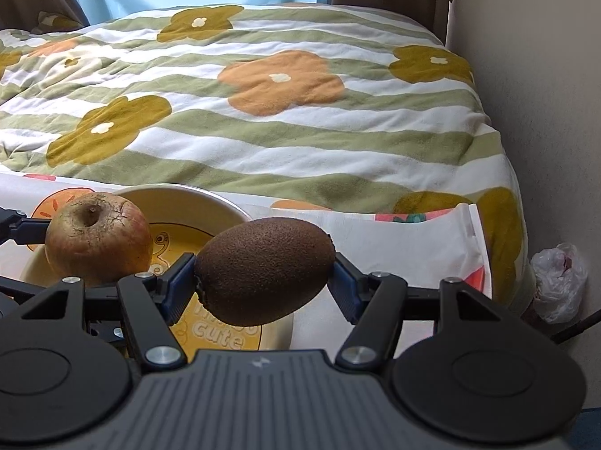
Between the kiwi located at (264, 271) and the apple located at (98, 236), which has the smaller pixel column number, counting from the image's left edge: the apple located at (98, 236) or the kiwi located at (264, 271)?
The apple
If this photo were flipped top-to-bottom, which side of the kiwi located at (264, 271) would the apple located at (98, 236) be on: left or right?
Left
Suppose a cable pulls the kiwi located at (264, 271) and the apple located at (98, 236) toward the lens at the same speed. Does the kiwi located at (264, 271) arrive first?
Yes
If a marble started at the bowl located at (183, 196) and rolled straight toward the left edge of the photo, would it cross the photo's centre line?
No
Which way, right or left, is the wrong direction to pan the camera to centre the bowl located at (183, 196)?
Right
